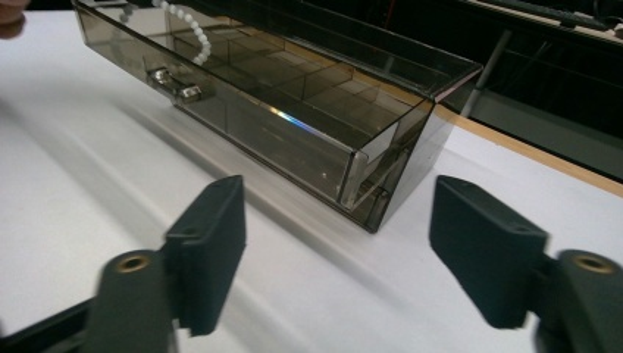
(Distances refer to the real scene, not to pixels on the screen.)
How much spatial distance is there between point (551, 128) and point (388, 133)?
1801mm

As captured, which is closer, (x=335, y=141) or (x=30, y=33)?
(x=335, y=141)

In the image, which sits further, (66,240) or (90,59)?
(90,59)

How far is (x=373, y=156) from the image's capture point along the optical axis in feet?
0.473

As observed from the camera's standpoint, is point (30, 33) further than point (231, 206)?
Yes

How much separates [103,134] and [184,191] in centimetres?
9.8

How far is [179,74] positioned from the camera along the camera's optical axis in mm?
171

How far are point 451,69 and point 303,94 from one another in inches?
5.29

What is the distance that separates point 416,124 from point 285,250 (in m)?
0.109

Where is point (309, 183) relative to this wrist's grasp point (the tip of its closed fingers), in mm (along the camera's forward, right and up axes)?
(32, -10, 4)

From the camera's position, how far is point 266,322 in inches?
6.37

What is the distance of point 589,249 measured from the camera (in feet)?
0.857

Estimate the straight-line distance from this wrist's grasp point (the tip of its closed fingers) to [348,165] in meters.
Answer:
0.018

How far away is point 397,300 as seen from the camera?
0.614 feet

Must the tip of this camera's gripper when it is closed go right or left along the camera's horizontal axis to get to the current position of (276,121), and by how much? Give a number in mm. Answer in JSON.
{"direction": "left", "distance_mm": 24}

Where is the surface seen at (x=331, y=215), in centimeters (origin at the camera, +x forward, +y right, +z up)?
(23.6, 1.5, -2.9)

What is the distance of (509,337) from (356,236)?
105mm

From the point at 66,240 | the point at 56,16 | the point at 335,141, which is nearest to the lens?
the point at 335,141

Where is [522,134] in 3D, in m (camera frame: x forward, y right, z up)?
(1.611, 1.073, 0.213)

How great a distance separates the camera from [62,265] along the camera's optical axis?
0.542ft

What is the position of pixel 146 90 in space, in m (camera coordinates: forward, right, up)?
(0.335, -0.173, 0.090)

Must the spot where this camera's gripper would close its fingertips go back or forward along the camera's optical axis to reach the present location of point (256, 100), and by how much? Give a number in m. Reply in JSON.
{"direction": "forward", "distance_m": 0.031}

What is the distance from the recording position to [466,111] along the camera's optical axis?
1619 millimetres

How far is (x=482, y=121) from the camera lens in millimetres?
1661

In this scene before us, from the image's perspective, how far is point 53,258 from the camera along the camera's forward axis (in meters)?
0.168

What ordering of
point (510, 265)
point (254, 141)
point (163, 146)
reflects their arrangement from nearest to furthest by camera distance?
point (510, 265) < point (254, 141) < point (163, 146)

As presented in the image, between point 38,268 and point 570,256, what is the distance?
0.217m
